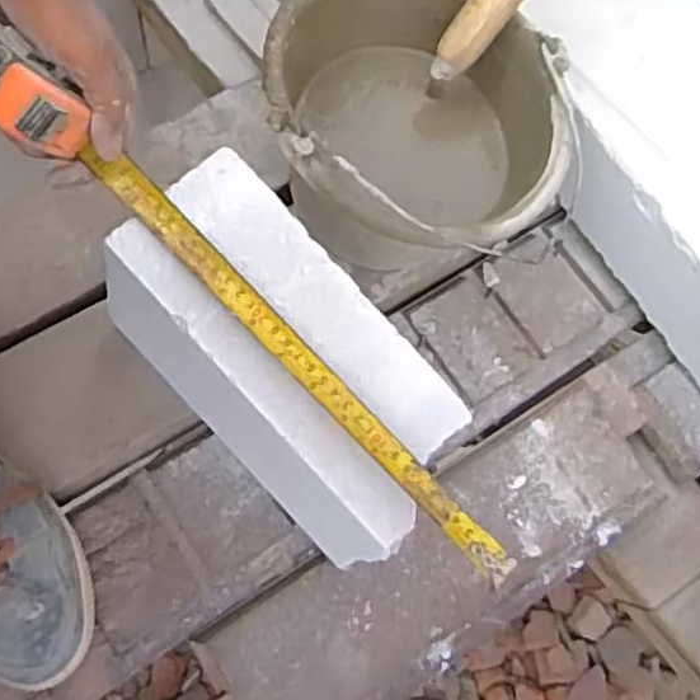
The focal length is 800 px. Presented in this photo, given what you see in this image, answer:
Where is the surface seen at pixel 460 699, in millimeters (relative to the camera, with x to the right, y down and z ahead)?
(318, 1007, 2346)

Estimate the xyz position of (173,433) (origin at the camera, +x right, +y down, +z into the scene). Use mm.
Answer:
(-146, 69, 656)

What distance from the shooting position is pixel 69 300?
66.3 cm

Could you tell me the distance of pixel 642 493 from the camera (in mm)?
722

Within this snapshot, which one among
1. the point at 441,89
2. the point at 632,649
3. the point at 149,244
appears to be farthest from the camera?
the point at 632,649

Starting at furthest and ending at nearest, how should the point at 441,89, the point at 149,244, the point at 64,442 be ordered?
1. the point at 441,89
2. the point at 64,442
3. the point at 149,244

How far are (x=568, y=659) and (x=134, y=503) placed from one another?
2.096 m

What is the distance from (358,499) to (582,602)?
2.269 meters

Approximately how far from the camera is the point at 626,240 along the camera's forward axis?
0.730 meters

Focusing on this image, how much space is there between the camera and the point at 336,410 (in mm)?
459

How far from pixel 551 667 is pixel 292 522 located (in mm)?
1999

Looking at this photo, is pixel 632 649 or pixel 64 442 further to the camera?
pixel 632 649

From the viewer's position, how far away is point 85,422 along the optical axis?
632 mm

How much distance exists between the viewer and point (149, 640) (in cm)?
61.9

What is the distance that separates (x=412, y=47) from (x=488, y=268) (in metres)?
0.216

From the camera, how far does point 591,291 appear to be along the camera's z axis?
78.6 cm

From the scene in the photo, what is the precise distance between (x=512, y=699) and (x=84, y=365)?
2083mm

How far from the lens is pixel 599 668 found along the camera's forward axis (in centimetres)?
240.6

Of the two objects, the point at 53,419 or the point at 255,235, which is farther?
the point at 53,419

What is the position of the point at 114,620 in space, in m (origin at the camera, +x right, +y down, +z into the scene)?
(-0.181, 0.208, 0.615)

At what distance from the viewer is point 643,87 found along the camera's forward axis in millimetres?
723

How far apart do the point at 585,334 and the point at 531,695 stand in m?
1.897
